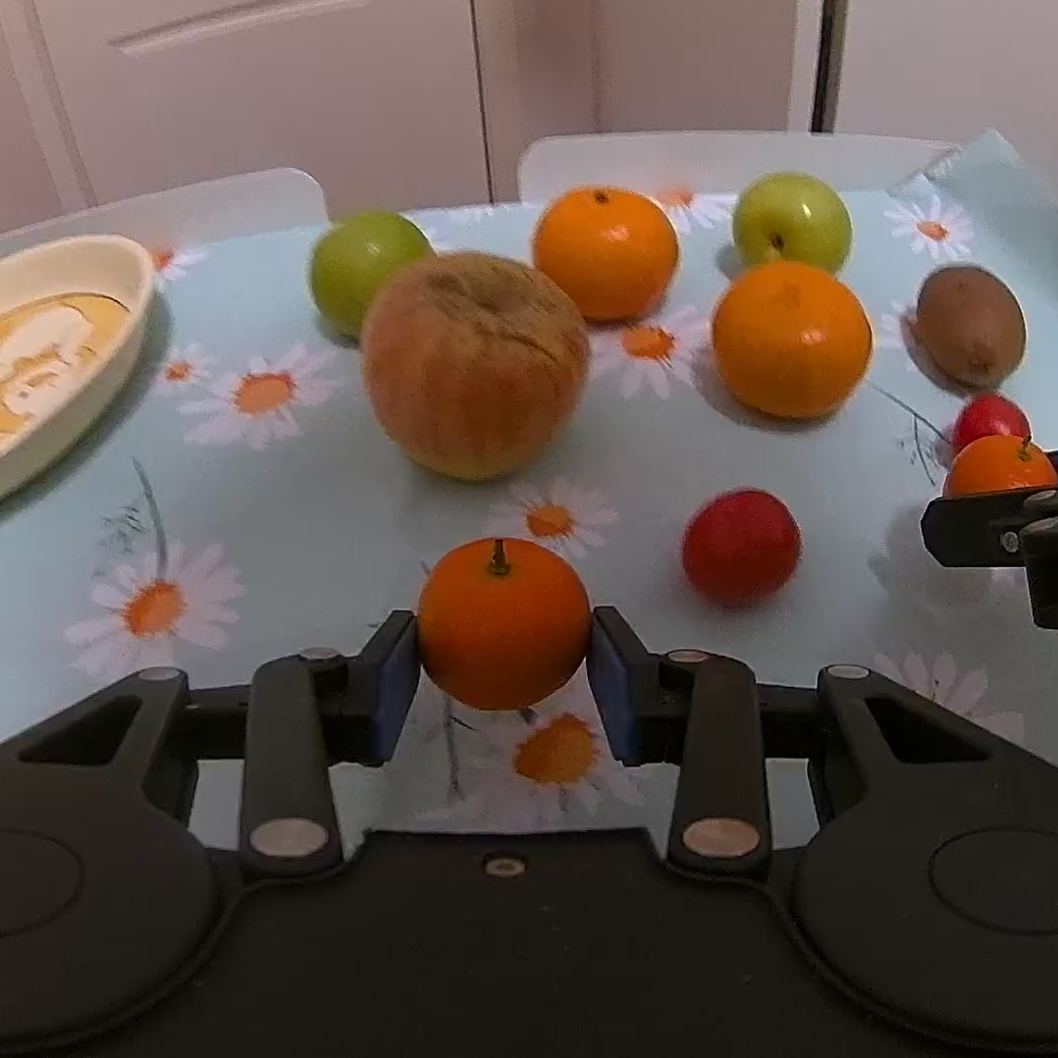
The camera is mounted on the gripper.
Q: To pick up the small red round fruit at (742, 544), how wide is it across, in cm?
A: 3.4
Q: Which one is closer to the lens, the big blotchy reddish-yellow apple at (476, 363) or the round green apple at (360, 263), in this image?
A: big blotchy reddish-yellow apple
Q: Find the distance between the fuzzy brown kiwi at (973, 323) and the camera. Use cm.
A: 23.8
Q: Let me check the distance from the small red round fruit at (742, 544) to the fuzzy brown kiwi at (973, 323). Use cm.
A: 15.0
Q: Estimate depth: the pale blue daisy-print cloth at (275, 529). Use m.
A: 0.230
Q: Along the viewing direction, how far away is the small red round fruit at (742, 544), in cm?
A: 18.5
